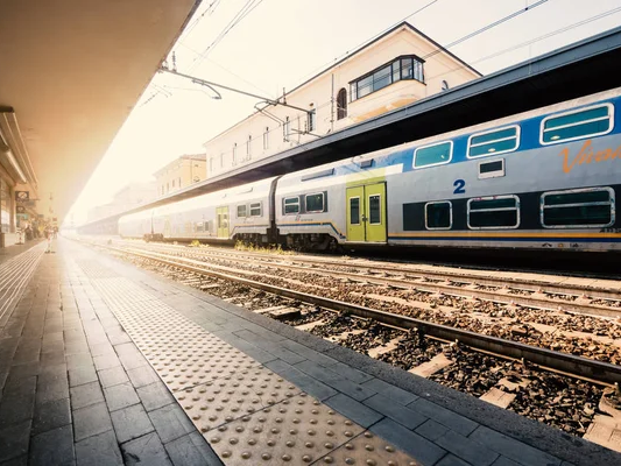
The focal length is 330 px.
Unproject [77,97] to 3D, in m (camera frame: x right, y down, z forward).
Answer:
(-6.54, -3.81, 9.01)

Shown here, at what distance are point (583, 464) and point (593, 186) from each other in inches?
284

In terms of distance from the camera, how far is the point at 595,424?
236 cm

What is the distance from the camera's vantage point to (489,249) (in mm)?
8958

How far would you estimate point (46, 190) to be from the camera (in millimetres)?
29950

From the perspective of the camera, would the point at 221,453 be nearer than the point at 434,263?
Yes

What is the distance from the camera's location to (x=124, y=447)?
70.6 inches

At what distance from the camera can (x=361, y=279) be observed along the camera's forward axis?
780 centimetres

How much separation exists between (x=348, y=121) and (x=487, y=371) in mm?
27197

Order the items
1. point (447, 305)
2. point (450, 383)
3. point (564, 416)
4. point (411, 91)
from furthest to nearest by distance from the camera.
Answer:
point (411, 91) > point (447, 305) > point (450, 383) > point (564, 416)

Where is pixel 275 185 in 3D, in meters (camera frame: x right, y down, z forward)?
(-1.72, -2.31, 16.01)

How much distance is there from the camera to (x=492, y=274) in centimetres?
797

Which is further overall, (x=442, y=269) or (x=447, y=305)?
(x=442, y=269)

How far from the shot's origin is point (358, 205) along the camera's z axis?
11.9m

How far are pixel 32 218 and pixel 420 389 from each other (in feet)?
211

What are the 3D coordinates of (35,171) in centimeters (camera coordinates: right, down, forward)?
(-1799, -401, 2093)

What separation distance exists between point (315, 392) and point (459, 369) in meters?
1.59

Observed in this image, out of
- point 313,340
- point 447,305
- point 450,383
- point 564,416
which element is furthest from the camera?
point 447,305

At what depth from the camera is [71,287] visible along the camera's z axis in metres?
6.99

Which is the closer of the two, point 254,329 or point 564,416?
point 564,416

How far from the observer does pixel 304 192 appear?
46.7 ft

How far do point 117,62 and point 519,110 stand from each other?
15.4 m

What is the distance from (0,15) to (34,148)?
12.3m
